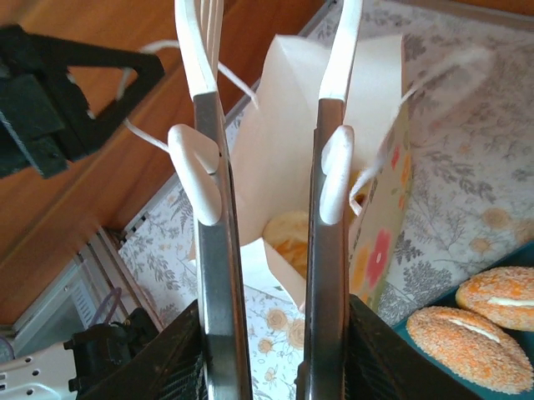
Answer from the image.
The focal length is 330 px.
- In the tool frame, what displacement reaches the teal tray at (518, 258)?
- 27.7 cm to the right, 14.6 cm down, 22.3 cm forward
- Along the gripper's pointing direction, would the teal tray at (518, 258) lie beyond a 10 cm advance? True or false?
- true
